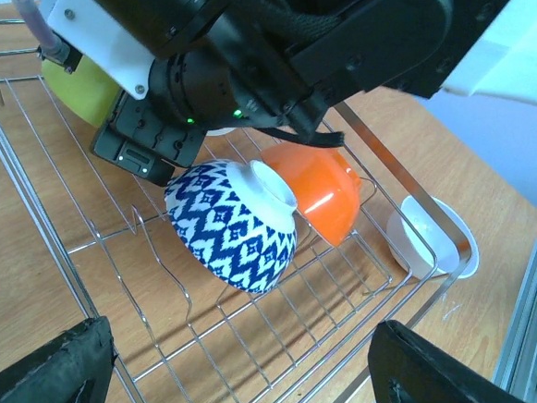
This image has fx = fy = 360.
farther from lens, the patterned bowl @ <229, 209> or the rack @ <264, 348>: The rack.
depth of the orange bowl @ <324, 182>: 307 mm.
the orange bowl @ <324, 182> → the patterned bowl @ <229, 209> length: 109 mm.
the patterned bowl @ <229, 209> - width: 97 mm.
